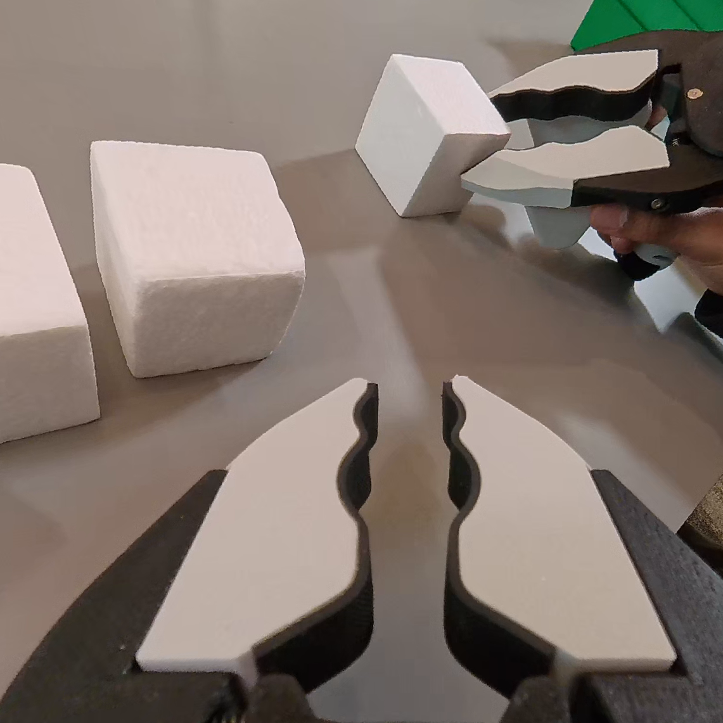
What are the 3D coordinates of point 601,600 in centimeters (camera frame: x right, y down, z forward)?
(3.3, 3.3, 6.4)

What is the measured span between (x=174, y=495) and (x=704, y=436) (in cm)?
27.7

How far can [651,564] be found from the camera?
0.223 ft

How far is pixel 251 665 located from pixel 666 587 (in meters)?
0.057

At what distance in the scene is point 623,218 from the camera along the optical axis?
24.4 cm

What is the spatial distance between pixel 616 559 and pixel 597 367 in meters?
0.219

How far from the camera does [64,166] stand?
211 mm

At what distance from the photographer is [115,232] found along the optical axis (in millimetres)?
145

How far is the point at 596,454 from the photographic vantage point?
9.15 inches

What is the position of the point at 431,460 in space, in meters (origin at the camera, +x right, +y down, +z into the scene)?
(0.029, 0.040, 0.197)

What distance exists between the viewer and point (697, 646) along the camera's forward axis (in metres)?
0.056

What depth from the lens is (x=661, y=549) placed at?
0.071 metres

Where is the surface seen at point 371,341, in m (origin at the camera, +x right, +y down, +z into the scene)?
(0.006, -0.007, 0.220)

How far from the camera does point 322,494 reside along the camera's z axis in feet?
0.287

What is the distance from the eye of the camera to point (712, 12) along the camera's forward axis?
398 mm
